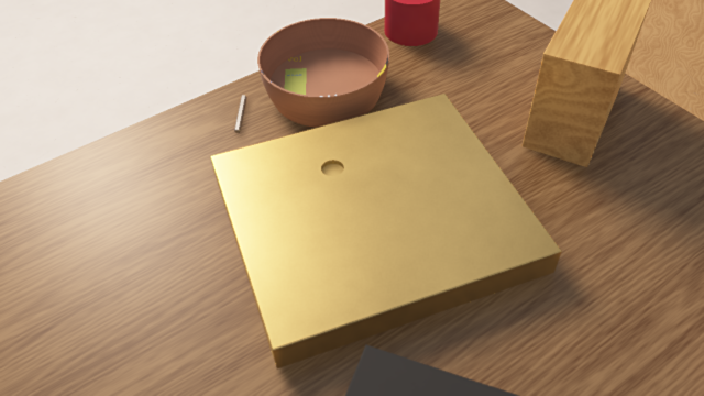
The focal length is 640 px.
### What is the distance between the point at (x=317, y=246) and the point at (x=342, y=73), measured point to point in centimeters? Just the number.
16

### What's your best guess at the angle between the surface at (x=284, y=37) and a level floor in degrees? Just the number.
84

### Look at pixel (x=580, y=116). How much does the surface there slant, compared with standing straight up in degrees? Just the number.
0

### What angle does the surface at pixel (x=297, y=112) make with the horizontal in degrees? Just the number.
77

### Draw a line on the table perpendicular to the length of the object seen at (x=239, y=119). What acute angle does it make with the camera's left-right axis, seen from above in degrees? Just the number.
3

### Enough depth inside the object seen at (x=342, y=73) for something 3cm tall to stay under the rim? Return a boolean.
false

